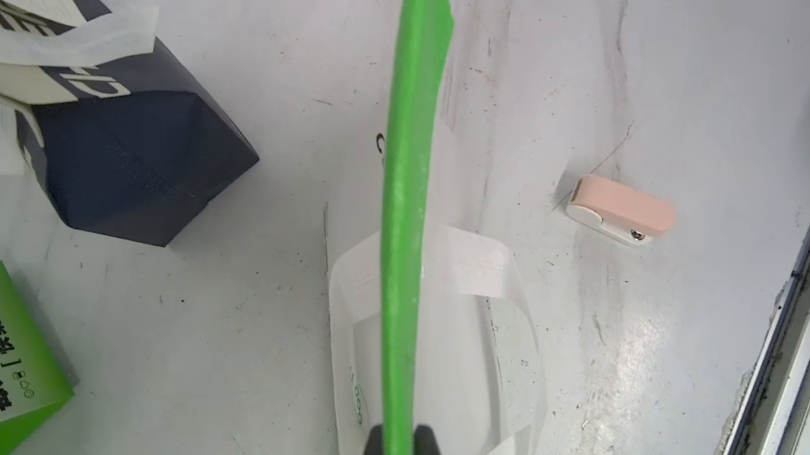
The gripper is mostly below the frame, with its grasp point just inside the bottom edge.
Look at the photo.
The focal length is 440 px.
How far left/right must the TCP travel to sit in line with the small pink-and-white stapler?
Right 0.155 metres.
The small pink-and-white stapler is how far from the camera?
About 0.305 metres.
